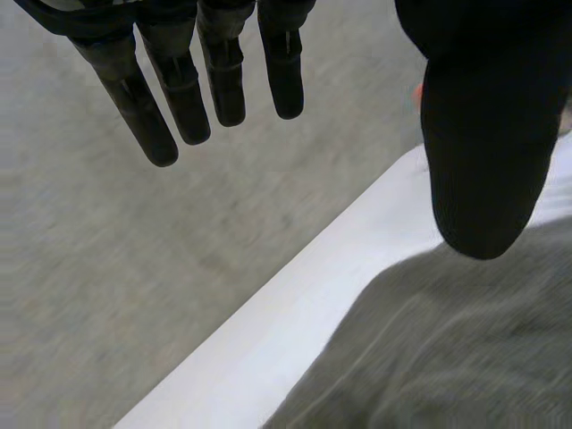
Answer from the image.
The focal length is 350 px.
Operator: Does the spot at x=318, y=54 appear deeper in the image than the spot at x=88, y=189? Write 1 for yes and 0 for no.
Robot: 1
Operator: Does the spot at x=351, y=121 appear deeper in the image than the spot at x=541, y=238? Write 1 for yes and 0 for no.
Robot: 1
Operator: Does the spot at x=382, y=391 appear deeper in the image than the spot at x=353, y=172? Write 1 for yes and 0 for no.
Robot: 0
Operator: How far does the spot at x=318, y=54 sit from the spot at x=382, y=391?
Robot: approx. 79.1 centimetres
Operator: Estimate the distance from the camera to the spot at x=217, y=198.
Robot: approx. 69.6 centimetres
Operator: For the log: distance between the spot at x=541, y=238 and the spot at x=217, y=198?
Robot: approx. 53.0 centimetres
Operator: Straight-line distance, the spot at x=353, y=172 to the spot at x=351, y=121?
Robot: approx. 13.2 centimetres
